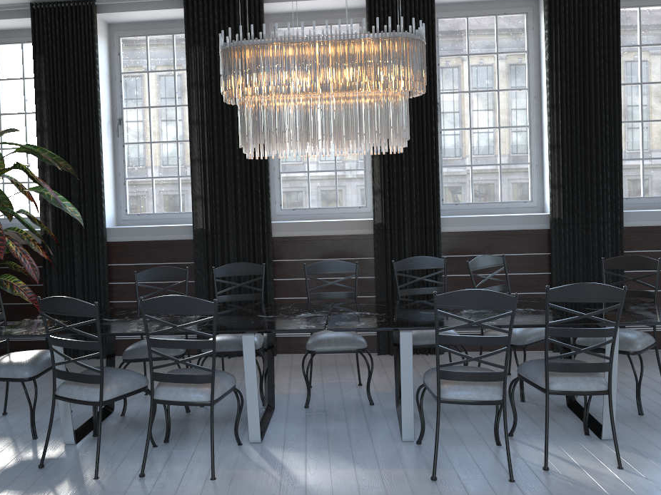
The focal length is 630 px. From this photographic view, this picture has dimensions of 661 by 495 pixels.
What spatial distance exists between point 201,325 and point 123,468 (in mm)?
862

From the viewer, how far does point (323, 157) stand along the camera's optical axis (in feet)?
19.8

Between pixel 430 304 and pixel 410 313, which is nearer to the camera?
pixel 410 313

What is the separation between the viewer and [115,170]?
6.16m

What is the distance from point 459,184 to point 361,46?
2.64 meters

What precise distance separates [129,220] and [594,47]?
4.55 metres

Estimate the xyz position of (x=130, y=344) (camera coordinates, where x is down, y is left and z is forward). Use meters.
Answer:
(0.90, 1.87, 5.93)

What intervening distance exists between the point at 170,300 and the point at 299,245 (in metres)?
2.61

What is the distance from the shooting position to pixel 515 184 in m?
5.94

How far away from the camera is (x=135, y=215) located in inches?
243

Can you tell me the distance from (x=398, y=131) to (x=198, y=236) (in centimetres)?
262

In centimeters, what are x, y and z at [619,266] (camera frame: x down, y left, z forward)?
(13, -203, 451)

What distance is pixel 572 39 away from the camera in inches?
211

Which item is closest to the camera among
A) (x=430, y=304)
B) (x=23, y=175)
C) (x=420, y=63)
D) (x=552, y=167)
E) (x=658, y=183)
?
(x=420, y=63)

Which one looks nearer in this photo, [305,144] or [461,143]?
[305,144]

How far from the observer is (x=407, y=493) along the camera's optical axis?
10.1ft

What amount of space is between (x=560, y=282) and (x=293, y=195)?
255cm

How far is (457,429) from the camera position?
3.89 metres

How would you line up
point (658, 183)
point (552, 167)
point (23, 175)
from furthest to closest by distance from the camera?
1. point (23, 175)
2. point (658, 183)
3. point (552, 167)

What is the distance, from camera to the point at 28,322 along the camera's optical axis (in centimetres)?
402

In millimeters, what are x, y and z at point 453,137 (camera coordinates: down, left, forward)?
(-1040, -1160, 5940)

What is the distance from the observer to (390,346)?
5689 mm

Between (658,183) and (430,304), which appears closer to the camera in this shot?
(430,304)
